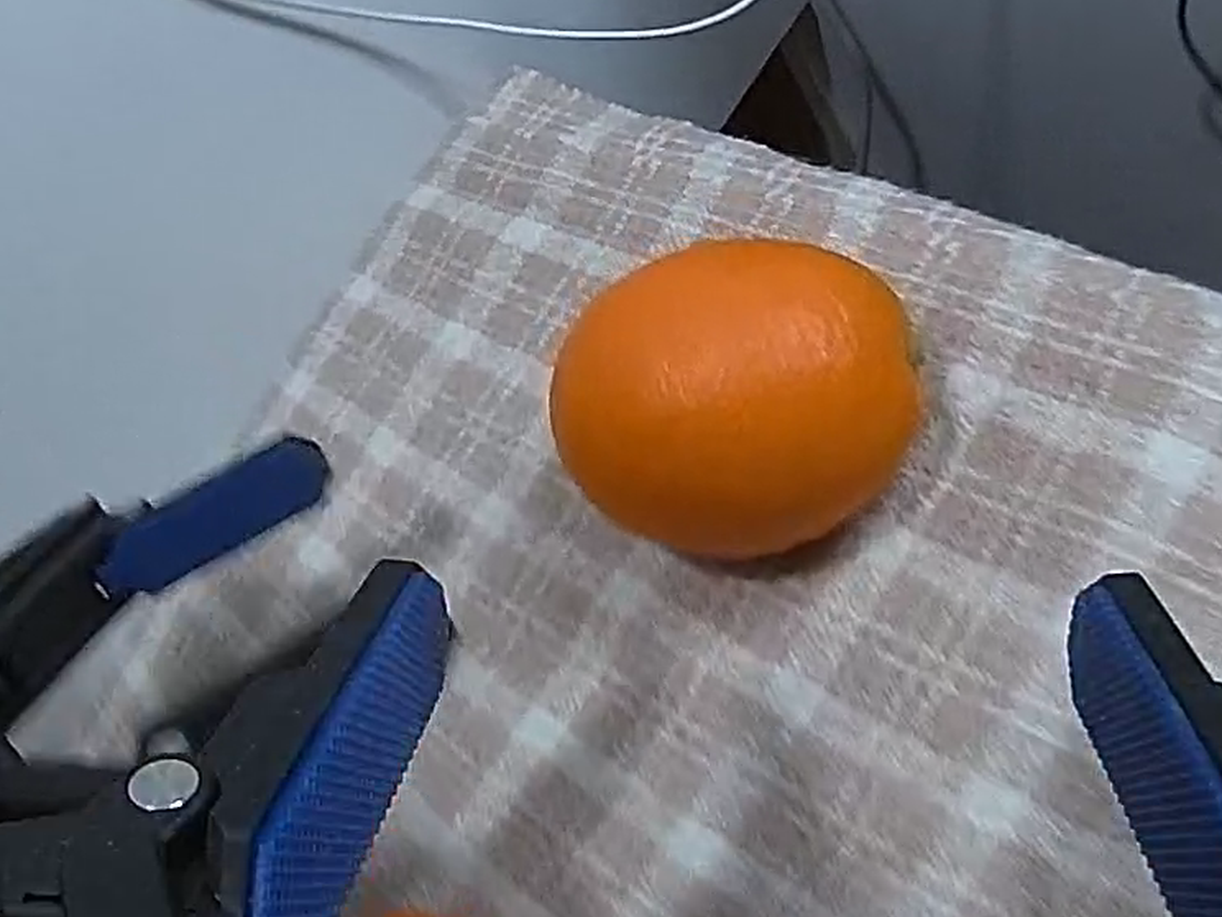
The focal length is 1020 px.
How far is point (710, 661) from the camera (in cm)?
20.9
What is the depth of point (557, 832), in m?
0.20
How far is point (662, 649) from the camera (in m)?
0.21
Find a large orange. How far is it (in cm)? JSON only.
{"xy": [738, 396], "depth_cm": 17.9}
